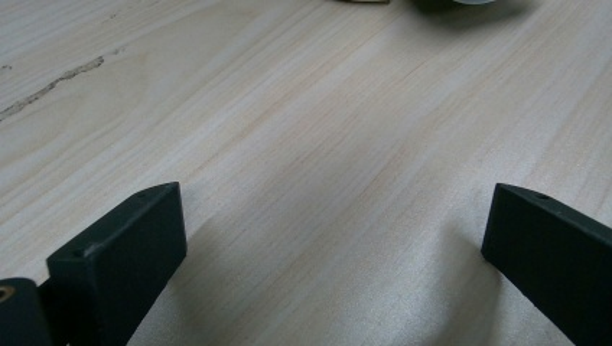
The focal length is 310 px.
Q: Can you tell how far the point at (279, 123) is from the camera?
A: Approx. 122 mm.
Q: If I'm looking through this camera, how far away is the point at (569, 196)?
A: Approx. 108 mm.
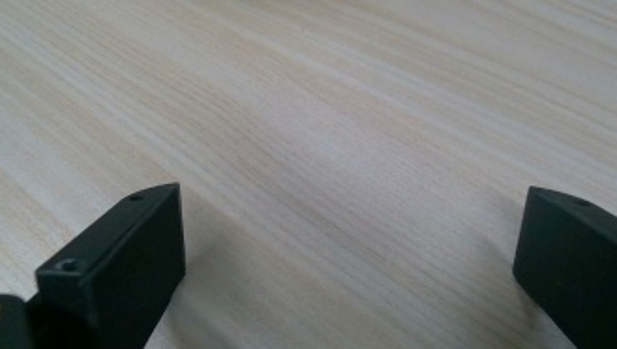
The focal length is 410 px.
Q: Can you tell how far the point at (195, 237) is from the camera?
A: Approx. 108 mm.
Q: If I'm looking through this camera, how far away is the point at (242, 293)?
A: Approx. 101 mm.
